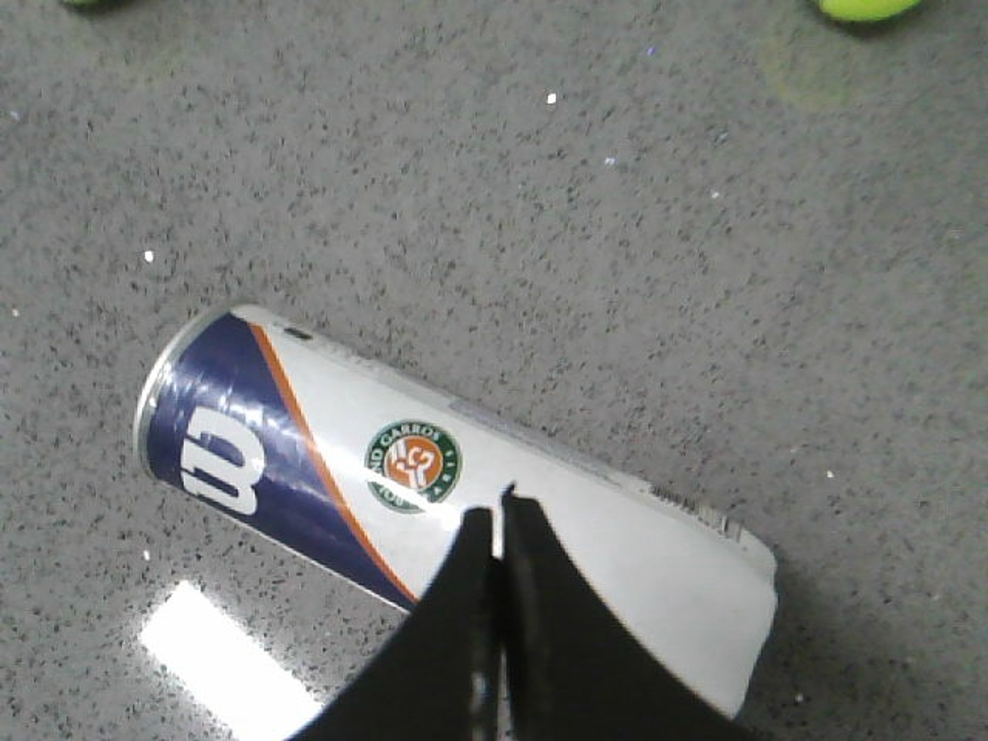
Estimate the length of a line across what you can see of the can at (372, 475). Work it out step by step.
Physical size: about 20.6 cm
Opposite edges: (148, 375), (760, 649)
Apparent size = sqrt((760 - 148)^2 + (649 - 375)^2) = 671 px
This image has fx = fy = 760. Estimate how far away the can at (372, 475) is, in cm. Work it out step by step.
Depth = focal length * physical size / apparent size = 760 * 20.6 / 671 = 23.3 cm
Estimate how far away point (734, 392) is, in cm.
31.9
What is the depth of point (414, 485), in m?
0.230
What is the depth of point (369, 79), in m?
0.395
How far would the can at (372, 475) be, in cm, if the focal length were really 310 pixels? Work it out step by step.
Depth = focal length * physical size / apparent size = 310 * 20.6 / 671 = 9.5 cm
